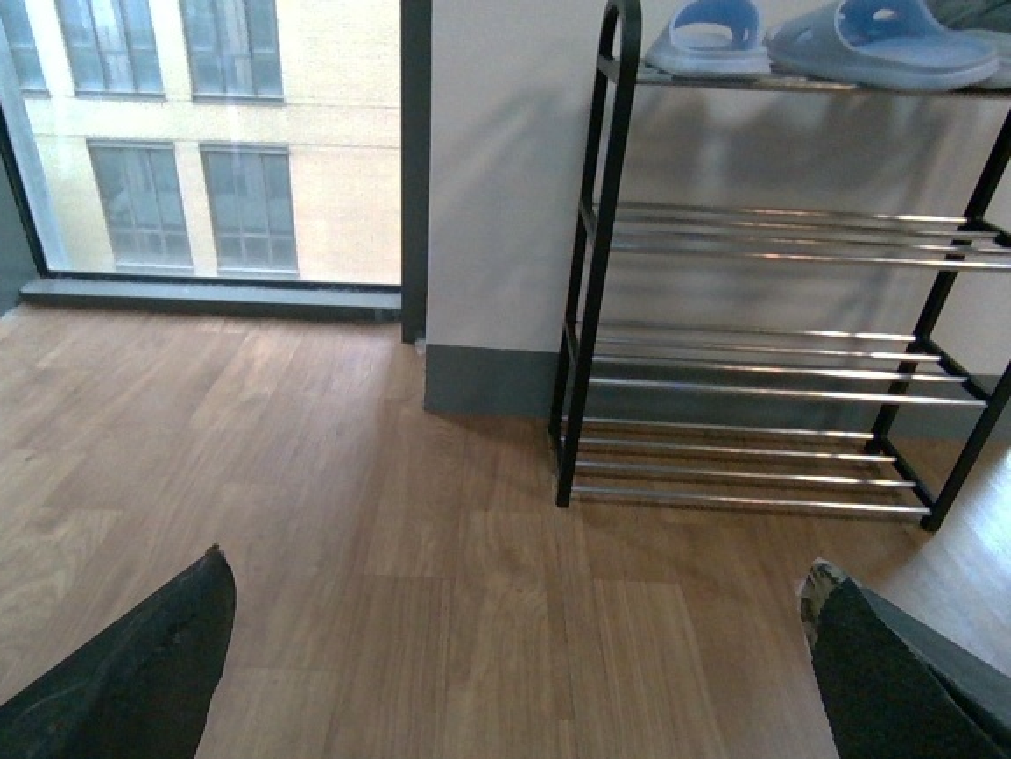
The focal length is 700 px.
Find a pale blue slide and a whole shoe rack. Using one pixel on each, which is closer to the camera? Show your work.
Pale blue slide: at (692, 51), depth ≈ 65.5 cm
Whole shoe rack: at (759, 463), depth ≈ 99.3 cm
Compare the depths: 65.5 < 99.3
Answer: pale blue slide
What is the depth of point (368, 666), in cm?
70.0
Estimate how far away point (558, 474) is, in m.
0.965
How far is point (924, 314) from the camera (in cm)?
98.3
